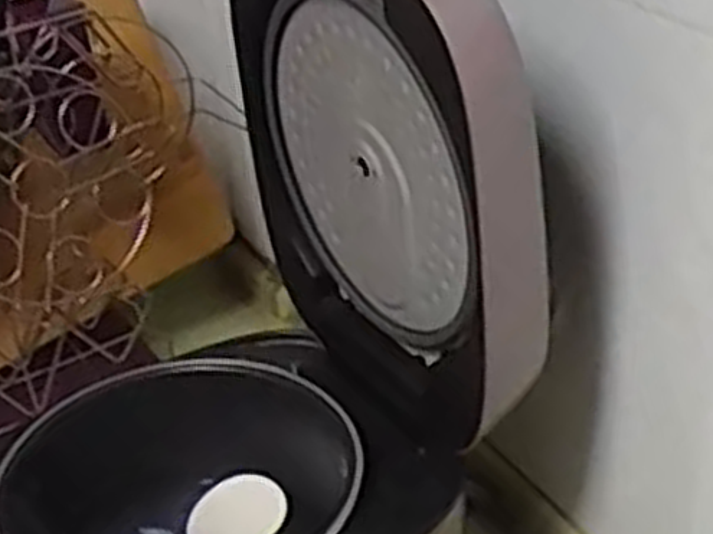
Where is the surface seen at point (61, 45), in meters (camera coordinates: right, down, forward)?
(-0.220, -0.164, 0.861)

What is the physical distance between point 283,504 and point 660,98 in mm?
390

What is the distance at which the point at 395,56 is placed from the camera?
0.64 m

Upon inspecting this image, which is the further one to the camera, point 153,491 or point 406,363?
point 153,491

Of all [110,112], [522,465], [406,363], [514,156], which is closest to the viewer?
[514,156]

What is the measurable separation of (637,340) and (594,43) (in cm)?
19.2

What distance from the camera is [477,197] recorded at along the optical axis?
592 mm

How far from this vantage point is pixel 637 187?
69.3 cm

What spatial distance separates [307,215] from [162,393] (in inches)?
7.04

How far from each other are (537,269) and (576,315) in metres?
0.15

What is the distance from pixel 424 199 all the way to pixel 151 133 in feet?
1.14

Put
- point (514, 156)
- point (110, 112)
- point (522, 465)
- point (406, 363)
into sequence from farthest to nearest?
point (110, 112) → point (522, 465) → point (406, 363) → point (514, 156)

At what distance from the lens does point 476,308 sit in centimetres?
63.7

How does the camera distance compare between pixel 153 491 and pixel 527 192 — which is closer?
pixel 527 192

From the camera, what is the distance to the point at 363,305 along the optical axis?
0.79 m

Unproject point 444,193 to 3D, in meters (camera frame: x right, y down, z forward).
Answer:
(0.047, -0.039, 0.640)

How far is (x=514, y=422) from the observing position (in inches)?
32.77

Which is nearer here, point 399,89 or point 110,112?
point 399,89

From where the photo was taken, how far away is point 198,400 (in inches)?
34.90

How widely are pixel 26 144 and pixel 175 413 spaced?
9.60 inches

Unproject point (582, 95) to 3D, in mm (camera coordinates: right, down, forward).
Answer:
(130, -98, 692)

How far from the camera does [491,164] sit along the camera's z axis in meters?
0.58

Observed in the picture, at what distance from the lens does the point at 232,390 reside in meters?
0.94
